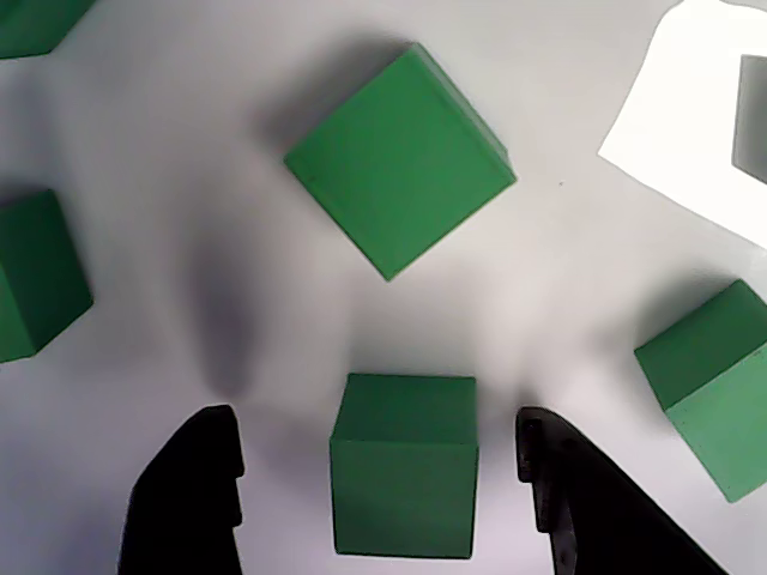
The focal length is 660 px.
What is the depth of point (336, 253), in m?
0.103
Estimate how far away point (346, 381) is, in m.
0.108
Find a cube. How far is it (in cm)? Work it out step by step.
Position in the image: (403, 442)
Opposite edges: (331, 464), (476, 468)
Apparent span = sqrt((476 - 331)^2 + (468 - 464)^2) = 145 px
Physical span ≈ 2.1 cm
Distance = focal length * physical span / apparent span = 660 * 2.1 / 145 = 9.6 cm
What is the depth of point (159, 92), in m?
0.093
